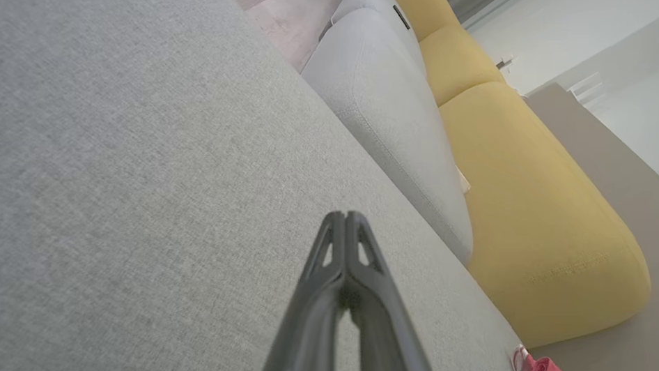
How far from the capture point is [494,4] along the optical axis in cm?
318.4

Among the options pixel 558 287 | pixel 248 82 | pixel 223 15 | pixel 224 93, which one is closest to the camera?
pixel 224 93

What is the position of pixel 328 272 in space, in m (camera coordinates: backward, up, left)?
(-0.077, -0.020, 0.000)

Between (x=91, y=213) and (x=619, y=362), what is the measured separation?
3.686ft

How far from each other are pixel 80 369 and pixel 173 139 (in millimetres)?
121

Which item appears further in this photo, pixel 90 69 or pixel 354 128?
pixel 354 128

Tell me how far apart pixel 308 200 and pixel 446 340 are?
21.0 centimetres

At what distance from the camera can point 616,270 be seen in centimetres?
72.3

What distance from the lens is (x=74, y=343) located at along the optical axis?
12.3cm

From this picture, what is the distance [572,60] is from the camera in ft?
5.780

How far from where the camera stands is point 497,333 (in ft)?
1.638

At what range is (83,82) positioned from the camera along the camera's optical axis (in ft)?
0.565

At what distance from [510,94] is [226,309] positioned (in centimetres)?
160.1

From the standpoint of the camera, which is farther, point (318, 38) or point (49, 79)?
point (318, 38)

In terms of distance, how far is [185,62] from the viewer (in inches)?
9.49

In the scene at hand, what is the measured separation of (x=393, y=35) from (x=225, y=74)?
1.268 m

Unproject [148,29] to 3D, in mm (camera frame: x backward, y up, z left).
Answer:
(-229, 103, 120)

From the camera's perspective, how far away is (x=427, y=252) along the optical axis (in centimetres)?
42.1

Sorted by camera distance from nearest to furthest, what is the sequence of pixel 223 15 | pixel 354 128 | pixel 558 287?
pixel 223 15
pixel 354 128
pixel 558 287

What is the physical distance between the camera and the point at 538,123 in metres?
1.219

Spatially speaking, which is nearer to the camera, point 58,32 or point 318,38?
point 58,32

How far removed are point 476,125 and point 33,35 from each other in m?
1.429

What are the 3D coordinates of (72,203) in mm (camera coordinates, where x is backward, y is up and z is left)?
(-142, -7, 106)
